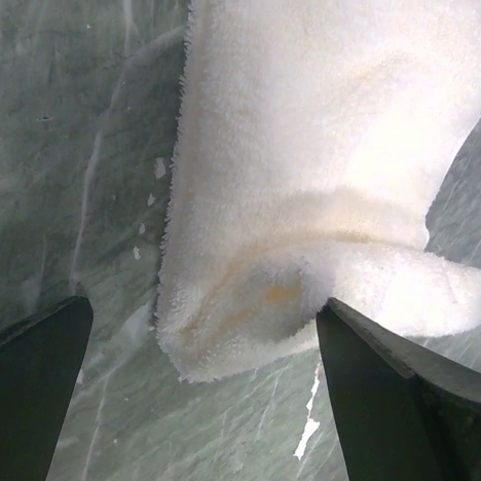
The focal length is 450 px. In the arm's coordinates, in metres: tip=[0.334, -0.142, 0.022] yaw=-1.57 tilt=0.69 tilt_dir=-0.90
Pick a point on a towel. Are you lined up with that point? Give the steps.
Towel: at (339, 87)
Spot straight below the gripper: (179, 284)
Gap right in the picture ~ 0.061 m
Gap up in the picture ~ 0.064 m
Picture right, in the arm's axes = (cos(yaw), sin(yaw)) = (cos(-1.57), sin(-1.57)) = (0.001, -1.000)
Picture up, in the arm's axes = (-sin(yaw), cos(yaw)) = (1.000, 0.001)
Move = gap right * picture right + gap up * picture up = 0.061 * (0.001, -1.000) + 0.064 * (1.000, 0.001) = (0.064, -0.061) m
Goal = tip + move = (0.334, -0.142) + (0.064, -0.061) = (0.398, -0.203) m
Length of the move = sqrt(0.064**2 + (-0.061)**2) = 0.088 m
Lined up (within 0.02 m)? 0.088 >= 0.02, so no
